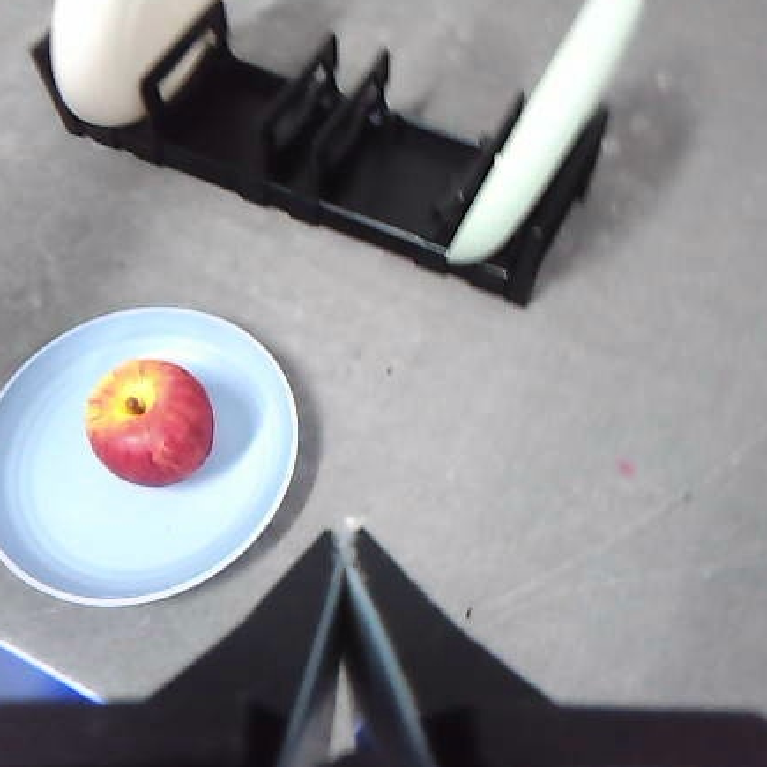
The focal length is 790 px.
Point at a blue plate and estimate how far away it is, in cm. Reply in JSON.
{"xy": [122, 543], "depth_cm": 47.5}
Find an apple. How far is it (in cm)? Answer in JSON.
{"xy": [150, 420], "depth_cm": 44.0}
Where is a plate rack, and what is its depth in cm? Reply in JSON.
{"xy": [330, 154], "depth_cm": 56.0}
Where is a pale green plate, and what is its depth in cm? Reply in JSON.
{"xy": [549, 111], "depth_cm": 38.7}
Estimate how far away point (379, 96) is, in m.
0.583
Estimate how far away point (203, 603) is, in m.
0.461
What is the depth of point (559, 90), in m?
0.384
